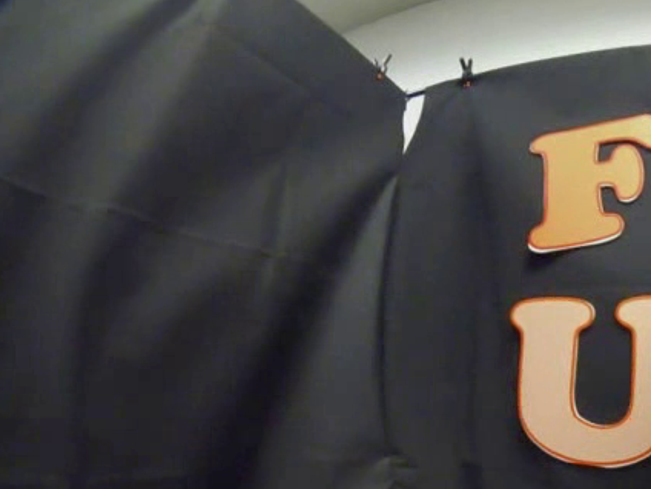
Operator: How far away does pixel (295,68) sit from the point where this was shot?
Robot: Around 93.9 cm
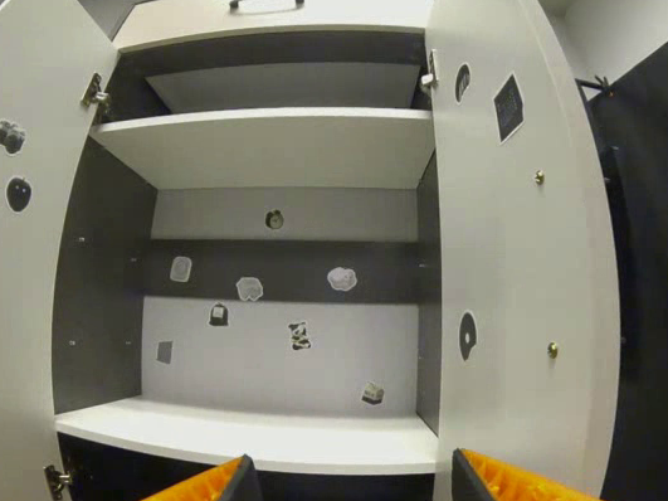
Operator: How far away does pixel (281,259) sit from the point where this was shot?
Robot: Around 74.3 cm
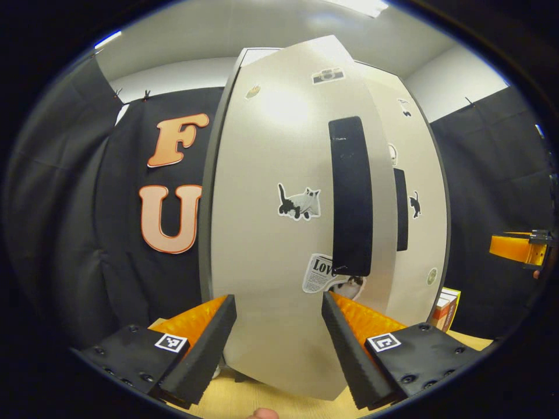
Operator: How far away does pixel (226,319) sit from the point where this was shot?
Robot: Around 11.4 cm
